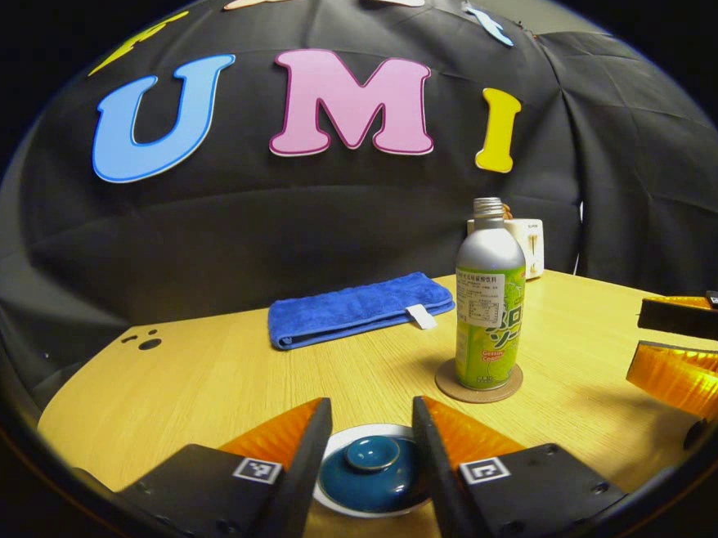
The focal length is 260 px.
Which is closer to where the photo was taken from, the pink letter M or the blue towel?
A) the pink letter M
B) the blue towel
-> B
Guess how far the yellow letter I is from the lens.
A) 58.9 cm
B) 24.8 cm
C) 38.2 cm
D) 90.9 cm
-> A
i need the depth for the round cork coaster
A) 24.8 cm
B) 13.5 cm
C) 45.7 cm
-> A
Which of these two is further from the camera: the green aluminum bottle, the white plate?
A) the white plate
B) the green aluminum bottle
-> B
